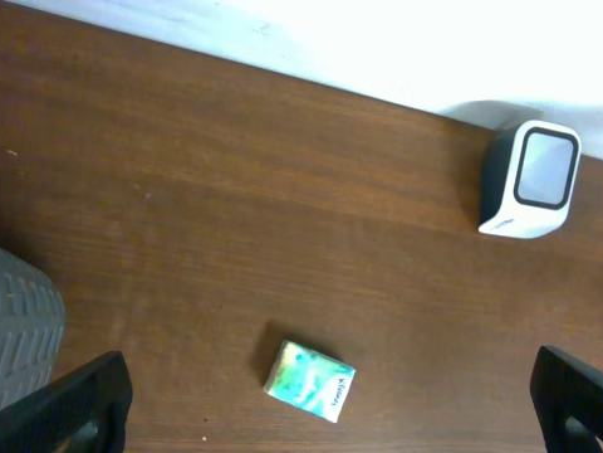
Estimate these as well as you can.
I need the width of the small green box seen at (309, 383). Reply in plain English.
Best guess: 0.052m.
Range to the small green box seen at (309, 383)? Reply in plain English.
Around 0.388m.
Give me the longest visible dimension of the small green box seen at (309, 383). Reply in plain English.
That's around 0.077m.
